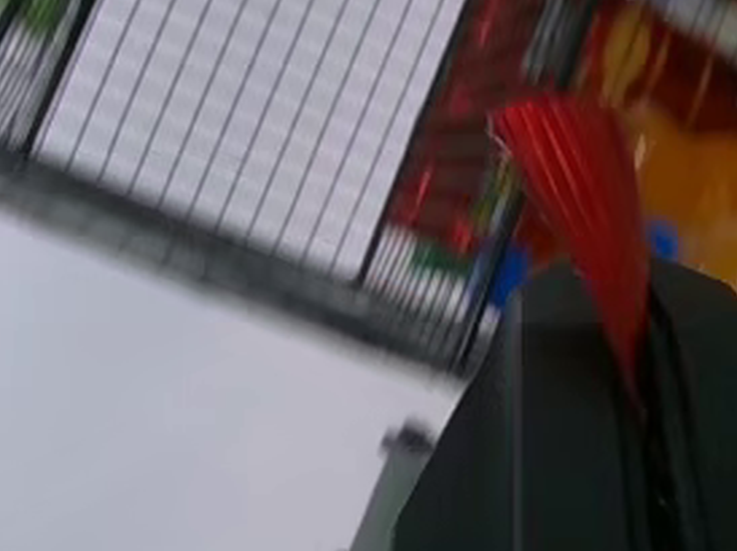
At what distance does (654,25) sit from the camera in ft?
1.514

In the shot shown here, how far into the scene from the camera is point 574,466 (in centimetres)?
6.6

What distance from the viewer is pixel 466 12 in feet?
1.514

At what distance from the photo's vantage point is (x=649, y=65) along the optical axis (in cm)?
46.2

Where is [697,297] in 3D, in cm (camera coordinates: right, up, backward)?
(2.5, -0.2, -7.9)

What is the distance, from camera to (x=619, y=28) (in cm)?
46.0

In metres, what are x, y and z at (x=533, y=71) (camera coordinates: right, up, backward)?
(0.073, 0.090, -0.462)

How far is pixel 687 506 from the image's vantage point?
0.208ft

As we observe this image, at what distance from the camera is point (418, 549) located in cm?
6.9

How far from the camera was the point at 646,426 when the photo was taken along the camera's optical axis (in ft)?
0.237

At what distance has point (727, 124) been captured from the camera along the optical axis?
0.471 metres
